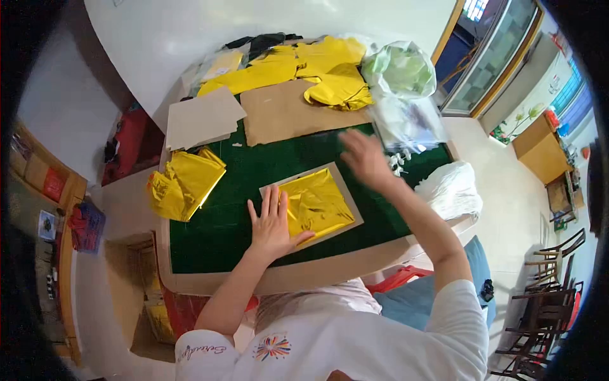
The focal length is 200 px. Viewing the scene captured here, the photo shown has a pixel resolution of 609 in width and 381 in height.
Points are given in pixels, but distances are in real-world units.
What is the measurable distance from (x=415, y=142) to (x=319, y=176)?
28.6cm

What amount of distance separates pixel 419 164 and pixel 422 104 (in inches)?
9.41

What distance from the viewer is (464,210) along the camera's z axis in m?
0.41

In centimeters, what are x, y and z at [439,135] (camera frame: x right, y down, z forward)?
(42.3, -16.7, 49.6)

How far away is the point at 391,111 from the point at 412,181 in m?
0.23

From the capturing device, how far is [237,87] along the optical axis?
22.64 inches

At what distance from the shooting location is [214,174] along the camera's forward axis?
436mm

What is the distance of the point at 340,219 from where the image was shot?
1.368 ft

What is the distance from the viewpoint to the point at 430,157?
48.7cm

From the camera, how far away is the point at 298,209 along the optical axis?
1.405 feet

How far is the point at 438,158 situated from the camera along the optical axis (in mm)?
488

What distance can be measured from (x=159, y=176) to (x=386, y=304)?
2.622ft

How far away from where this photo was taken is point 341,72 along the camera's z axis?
23.92 inches

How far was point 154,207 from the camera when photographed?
40.6 centimetres

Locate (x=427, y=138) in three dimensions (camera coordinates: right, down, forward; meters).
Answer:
(0.361, -0.149, 0.486)

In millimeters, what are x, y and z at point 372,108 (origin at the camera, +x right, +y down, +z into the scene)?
(205, -247, 544)
